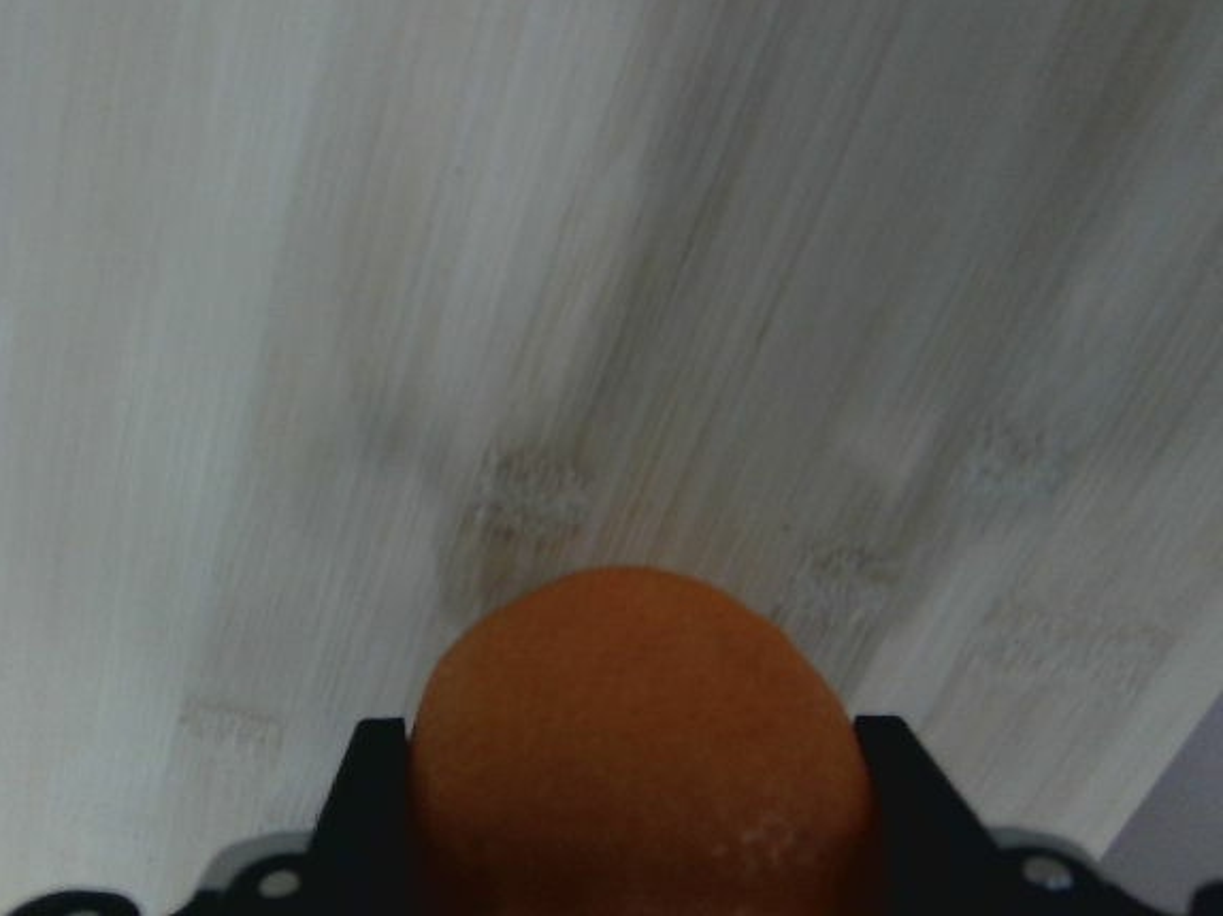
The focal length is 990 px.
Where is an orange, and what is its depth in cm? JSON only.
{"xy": [629, 746], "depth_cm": 11.8}
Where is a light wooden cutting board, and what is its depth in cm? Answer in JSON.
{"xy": [386, 260], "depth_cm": 14.6}
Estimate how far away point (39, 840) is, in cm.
19.0
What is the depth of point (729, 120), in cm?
14.0
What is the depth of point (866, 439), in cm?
16.2
